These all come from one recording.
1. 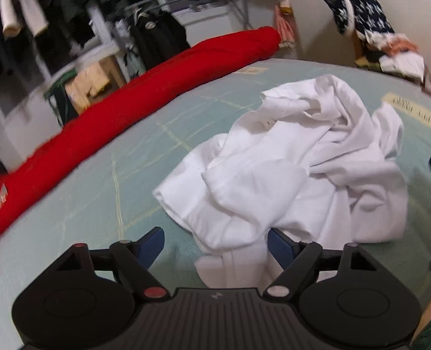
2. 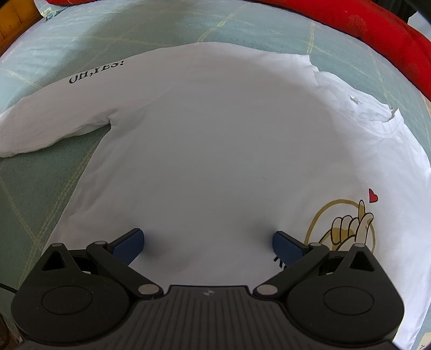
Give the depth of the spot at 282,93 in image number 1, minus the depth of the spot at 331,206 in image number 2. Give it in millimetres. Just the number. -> 74
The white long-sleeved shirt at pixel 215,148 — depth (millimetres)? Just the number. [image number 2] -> 167
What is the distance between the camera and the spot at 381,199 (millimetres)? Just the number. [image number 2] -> 153
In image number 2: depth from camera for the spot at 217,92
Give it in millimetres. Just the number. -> 191
